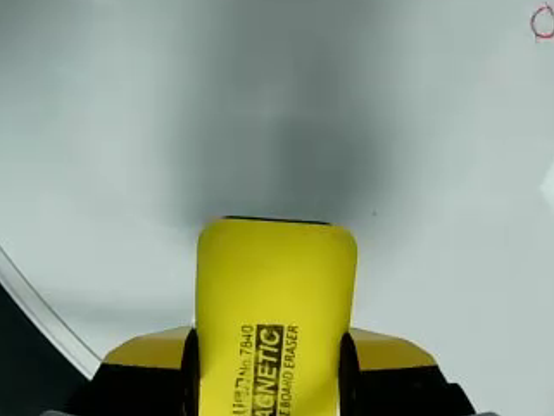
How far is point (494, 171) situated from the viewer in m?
0.180

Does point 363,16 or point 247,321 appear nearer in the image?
point 247,321

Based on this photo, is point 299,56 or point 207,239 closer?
point 207,239

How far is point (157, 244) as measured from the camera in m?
0.171

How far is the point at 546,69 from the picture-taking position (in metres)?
0.178

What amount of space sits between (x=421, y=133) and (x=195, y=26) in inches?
5.06

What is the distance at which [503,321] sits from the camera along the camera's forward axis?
18.8 centimetres

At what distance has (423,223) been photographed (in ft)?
0.587

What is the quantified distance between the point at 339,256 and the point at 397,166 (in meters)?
0.095

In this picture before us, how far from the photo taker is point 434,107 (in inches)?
6.89

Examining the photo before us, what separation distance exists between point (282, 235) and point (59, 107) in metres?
0.145

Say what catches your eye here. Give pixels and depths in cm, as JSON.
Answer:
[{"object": "eraser", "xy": [273, 289], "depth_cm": 9.7}]

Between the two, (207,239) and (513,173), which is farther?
(513,173)

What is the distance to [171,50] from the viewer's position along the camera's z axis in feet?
0.539

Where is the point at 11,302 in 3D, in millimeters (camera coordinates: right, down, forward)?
(-155, 60, 167)

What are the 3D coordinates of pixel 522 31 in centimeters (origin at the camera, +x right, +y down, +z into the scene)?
(16.0, -10.9, 17.5)

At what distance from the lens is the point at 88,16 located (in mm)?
159

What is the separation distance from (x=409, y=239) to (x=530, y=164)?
9.5cm
